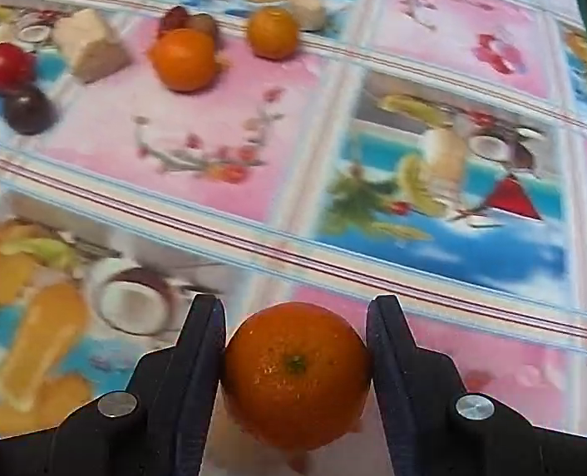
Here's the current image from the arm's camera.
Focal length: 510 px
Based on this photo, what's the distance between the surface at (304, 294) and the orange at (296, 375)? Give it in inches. 4.0
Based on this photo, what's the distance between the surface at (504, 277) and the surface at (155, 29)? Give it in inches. 9.6
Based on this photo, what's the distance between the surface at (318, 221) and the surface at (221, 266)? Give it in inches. 1.9
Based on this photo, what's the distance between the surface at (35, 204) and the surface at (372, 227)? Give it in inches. 6.1
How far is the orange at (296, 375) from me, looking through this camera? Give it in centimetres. 10.3
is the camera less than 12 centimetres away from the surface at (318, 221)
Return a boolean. False
